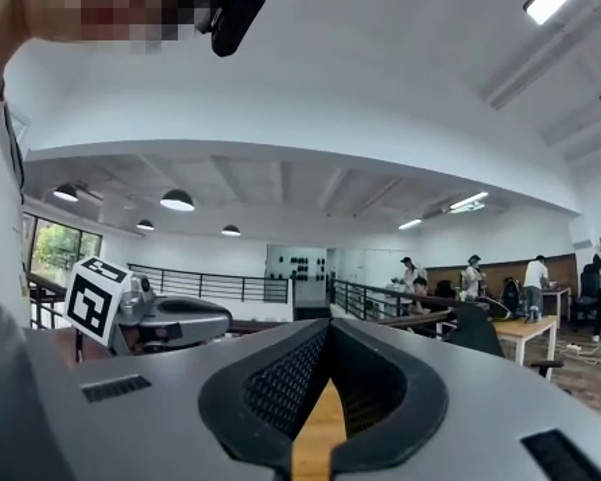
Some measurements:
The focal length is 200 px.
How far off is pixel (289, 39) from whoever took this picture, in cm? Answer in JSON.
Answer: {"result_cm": 148.4}
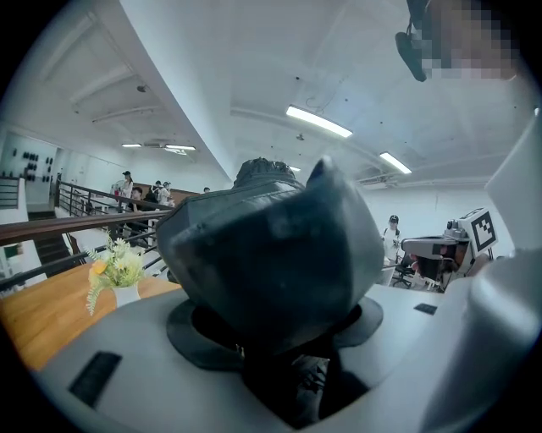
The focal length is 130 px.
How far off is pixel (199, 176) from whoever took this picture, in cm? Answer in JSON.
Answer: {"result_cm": 509.0}
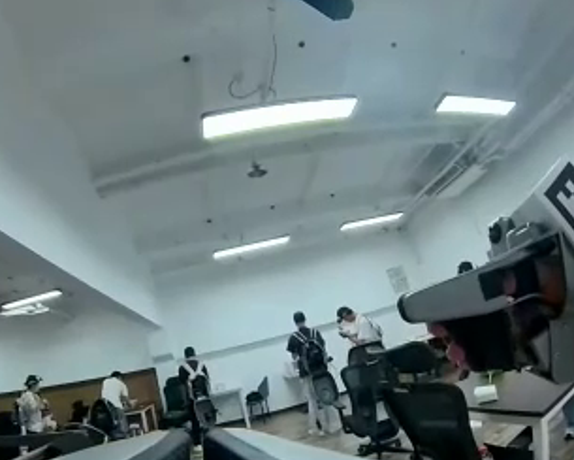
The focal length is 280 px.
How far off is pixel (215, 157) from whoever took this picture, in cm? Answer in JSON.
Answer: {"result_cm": 323.2}
